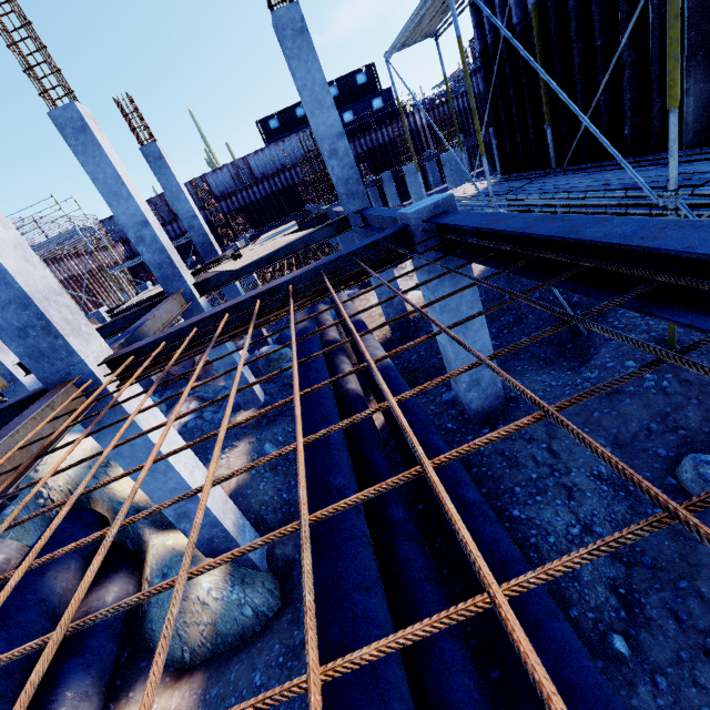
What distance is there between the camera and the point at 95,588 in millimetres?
5715

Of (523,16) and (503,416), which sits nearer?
(503,416)

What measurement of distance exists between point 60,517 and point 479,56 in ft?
37.8

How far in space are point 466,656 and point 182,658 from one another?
4841 millimetres

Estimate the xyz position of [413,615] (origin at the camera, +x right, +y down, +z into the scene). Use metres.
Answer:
(0.52, 2.33, 3.19)

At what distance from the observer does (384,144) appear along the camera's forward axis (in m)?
30.7

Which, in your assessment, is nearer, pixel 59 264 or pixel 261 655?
pixel 261 655

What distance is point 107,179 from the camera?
7.81 m

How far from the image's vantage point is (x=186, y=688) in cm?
502

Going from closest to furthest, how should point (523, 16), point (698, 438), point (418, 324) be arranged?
point (698, 438) → point (523, 16) → point (418, 324)

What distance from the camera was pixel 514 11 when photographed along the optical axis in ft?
23.4

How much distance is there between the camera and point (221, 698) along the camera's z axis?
15.1 ft

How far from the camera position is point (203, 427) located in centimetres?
1104

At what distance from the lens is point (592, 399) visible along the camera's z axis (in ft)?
17.3

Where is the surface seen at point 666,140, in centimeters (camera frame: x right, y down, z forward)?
(488, -336, 556)

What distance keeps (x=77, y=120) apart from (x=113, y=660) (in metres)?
9.80

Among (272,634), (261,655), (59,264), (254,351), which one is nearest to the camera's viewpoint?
(261,655)

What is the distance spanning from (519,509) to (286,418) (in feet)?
25.2

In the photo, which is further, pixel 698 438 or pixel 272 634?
pixel 272 634

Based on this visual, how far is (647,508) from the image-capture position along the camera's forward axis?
3908 mm

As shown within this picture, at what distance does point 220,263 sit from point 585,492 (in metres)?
9.88

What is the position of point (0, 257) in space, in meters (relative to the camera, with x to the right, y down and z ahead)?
(-3.84, -1.05, 3.85)

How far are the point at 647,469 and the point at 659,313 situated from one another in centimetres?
351
